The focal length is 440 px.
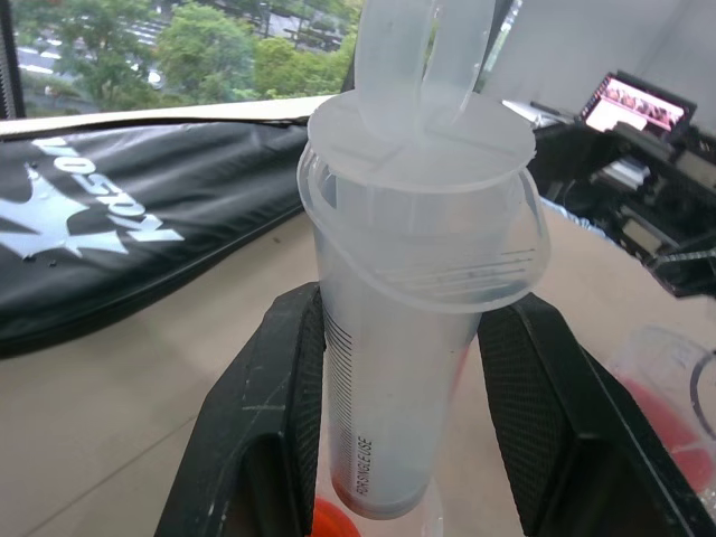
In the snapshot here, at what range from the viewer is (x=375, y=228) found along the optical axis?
7.4cm

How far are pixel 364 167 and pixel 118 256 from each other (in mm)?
274

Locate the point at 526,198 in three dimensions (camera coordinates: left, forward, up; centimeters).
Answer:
(-3.0, 7.9, 1.3)

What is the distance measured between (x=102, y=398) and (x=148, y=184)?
18.6 centimetres

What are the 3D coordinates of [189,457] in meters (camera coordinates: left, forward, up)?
(0.023, 0.061, -0.026)

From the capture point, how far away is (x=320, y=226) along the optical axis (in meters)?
0.077

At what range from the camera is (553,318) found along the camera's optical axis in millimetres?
77

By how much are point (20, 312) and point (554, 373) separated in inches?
10.94

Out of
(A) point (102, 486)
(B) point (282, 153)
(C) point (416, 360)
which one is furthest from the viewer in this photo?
(B) point (282, 153)

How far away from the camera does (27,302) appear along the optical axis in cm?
24.6

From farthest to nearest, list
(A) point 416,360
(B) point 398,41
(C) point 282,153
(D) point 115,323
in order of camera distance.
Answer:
(C) point 282,153, (D) point 115,323, (A) point 416,360, (B) point 398,41

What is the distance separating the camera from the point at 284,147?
18.83 inches

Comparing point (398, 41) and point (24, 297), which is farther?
point (24, 297)

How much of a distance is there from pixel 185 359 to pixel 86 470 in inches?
3.17

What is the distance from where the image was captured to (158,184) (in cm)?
36.3

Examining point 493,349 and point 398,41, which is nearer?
point 398,41

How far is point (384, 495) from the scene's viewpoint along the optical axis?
0.115 metres

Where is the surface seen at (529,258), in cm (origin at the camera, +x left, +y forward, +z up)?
(-3.0, 7.6, 0.2)

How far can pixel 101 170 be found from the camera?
0.349 m

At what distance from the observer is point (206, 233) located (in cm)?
34.2

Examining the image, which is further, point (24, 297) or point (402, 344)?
point (24, 297)

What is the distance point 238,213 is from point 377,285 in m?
0.323

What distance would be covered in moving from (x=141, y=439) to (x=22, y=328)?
8.9 centimetres
